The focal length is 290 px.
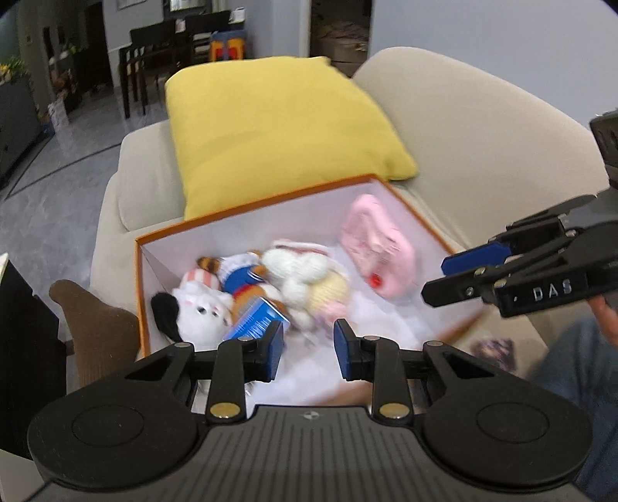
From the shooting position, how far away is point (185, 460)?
4.3 centimetres

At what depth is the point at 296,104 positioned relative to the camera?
18.37 inches

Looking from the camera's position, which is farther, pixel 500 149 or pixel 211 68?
pixel 211 68

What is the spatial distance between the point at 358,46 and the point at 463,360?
3.040 meters

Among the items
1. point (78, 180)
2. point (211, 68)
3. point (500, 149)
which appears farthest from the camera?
point (78, 180)

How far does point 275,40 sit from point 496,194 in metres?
1.891

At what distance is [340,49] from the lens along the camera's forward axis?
7.514 feet

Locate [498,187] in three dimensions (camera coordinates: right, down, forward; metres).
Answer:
(0.309, -0.127, 0.407)

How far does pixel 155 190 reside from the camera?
20.07 inches

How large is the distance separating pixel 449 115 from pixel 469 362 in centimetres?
54.0

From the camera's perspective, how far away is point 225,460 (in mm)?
44

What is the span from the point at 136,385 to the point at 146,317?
189mm

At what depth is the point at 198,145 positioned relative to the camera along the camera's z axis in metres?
0.432

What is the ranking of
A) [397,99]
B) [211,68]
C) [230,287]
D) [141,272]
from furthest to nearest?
1. [397,99]
2. [211,68]
3. [230,287]
4. [141,272]

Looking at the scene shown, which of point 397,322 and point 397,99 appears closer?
point 397,322

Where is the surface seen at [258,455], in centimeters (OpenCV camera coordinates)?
(-1.0, 3.7, 4.7)

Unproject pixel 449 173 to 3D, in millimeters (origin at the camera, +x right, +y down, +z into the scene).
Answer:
(254, -169, 489)

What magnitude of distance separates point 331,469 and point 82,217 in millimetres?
1608

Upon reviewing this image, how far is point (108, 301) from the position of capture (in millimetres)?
367

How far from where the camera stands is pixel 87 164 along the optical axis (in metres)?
1.491

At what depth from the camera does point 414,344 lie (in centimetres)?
29.9

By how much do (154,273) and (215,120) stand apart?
0.969 feet

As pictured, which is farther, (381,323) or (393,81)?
(393,81)
